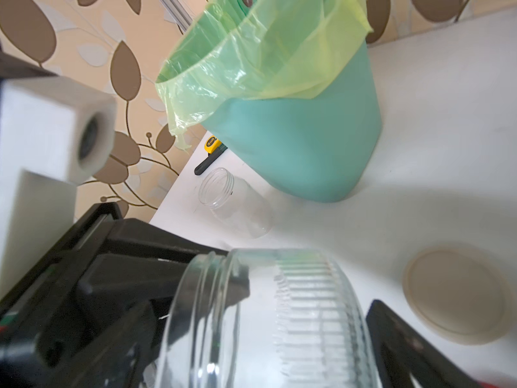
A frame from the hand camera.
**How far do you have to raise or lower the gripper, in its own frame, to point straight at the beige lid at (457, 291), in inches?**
3.5 down

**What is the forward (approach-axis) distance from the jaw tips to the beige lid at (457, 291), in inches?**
3.4

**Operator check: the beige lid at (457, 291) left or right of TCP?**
right

